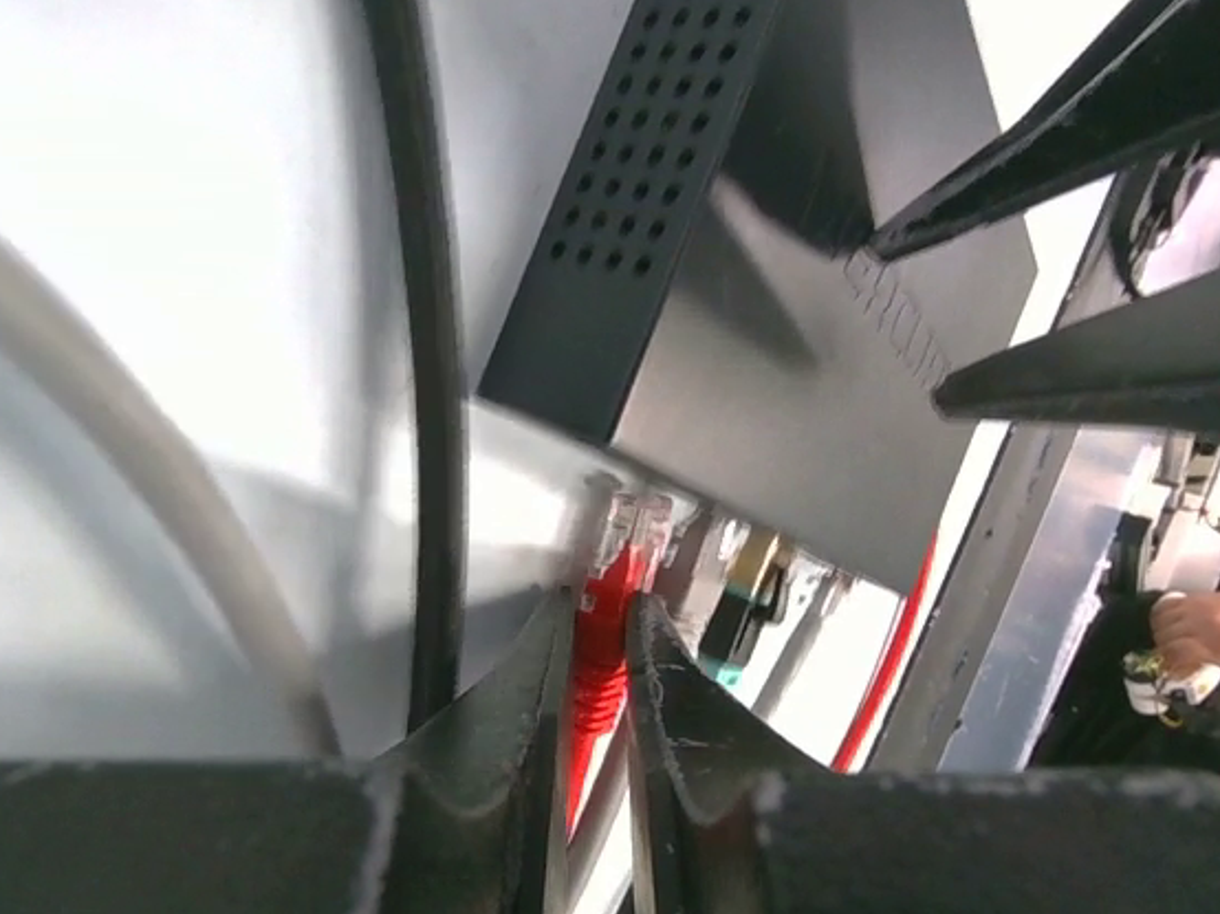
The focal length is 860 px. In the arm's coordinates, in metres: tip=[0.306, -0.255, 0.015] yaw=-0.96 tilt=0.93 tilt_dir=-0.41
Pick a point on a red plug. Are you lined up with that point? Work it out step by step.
Red plug: pixel (602, 608)
Where the gripper would land if lowered vertically: (597, 618)
Offset right in the image ≈ 0.000 m
Offset up in the image ≈ 0.002 m
Image right, in the arm's axes = (cos(yaw), sin(yaw)) = (cos(-0.96), sin(-0.96)) = (0.574, -0.819)
Image up, in the arm's axes = (-sin(yaw), cos(yaw)) = (0.819, 0.574)
Move = offset right · image right + offset up · image up = 0.000 · (0.574, -0.819) + 0.002 · (0.819, 0.574) = (0.002, 0.001) m
Goal = tip + move = (0.306, -0.255) + (0.002, 0.001) = (0.308, -0.254) m
Distance to move = √(0.002² + 0.001²) = 0.002 m
Lined up (within 0.02 m)? 0.002 < 0.02, so yes
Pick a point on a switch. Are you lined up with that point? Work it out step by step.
Switch: pixel (778, 355)
Where the gripper would land if lowered vertically: (597, 618)
Offset right in the image ≈ 0.029 m
Offset up in the image ≈ 0.043 m
Image right, in the arm's axes = (cos(yaw), sin(yaw)) = (cos(-0.96), sin(-0.96)) = (0.574, -0.819)
Image up, in the arm's axes = (-sin(yaw), cos(yaw)) = (0.819, 0.574)
Move = offset right · image right + offset up · image up = 0.029 · (0.574, -0.819) + 0.043 · (0.819, 0.574) = (0.052, 0.001) m
Goal = tip + move = (0.306, -0.255) + (0.052, 0.001) = (0.358, -0.254) m
Distance to move = √(0.052² + 0.001²) = 0.052 m
Lined up (within 0.02 m)? 0.052 ≥ 0.02, so no
